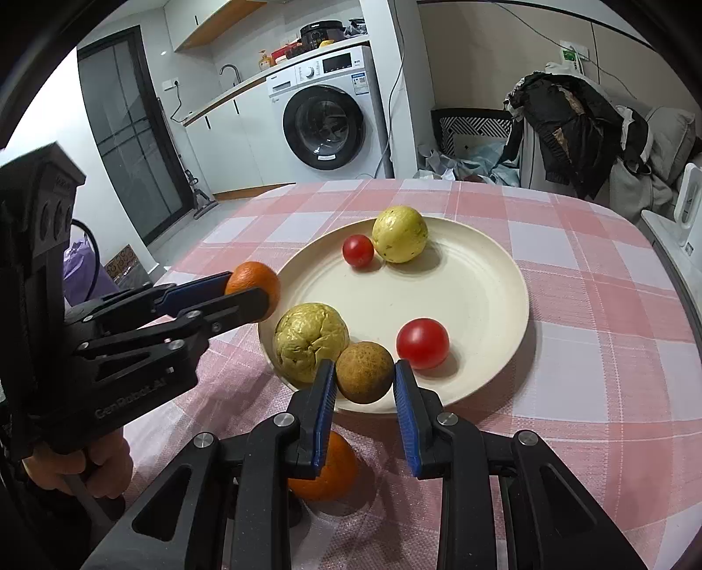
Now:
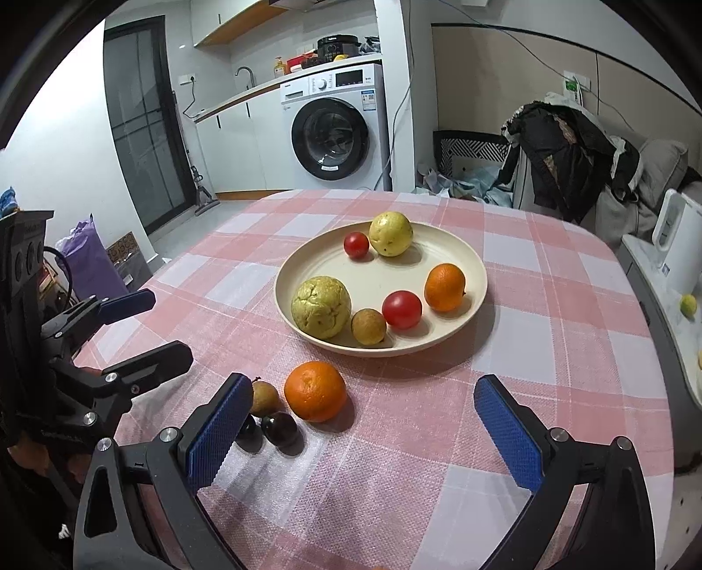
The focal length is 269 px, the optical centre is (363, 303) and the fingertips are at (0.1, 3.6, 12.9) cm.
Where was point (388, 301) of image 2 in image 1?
[405, 333]
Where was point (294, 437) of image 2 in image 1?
[298, 517]
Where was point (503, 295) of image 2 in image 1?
[542, 306]
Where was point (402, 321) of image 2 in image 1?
[424, 360]
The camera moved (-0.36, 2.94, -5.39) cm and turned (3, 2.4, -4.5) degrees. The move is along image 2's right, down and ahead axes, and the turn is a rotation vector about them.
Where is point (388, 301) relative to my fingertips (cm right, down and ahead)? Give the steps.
Match in image 1: (405, 333)
Lens distortion: small
With the camera's turn undone = (405, 333) rotated by (-3, -2.4, 4.5) degrees = (391, 350)
Disparity in y = 350 - 301 = 49 px
Pixels from centre = 350 - 303 = 47 px
Depth = (focal length * move down - pixels from centre * move ahead) / disparity = (269 * 2.94 - 47 * (-5.39)) / 49 = (790.86 - (-253.33)) / 49 = 1044.19 / 49 = 21.3 cm
Right of the camera = (x - centre x) * depth / focal length = (388 - 363) * 21.3 / 269 = 2.0 cm
Down from the camera = (y - centre y) * depth / focal length = (301 - 303) * 21.3 / 269 = -0.2 cm
Offset = (right, down, depth) - fingertips = (2.0, -0.2, 21.3) - (0.1, 3.6, 12.9) = (1.9, -3.8, 8.4) cm
Would the fingertips close on that exact spot? no
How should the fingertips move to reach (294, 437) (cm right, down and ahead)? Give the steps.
Match in image 1: (298, 517)
Lens distortion: too large to triangulate
Depth by eye: about 14.7 cm
Right of the camera: about -4.3 cm
Down from the camera: about 8.2 cm
Offset = (right, down, depth) - fingertips = (-4.3, 8.2, 14.7) - (0.1, 3.6, 12.9) = (-4.4, 4.6, 1.8) cm
Would the fingertips close on that exact spot? no
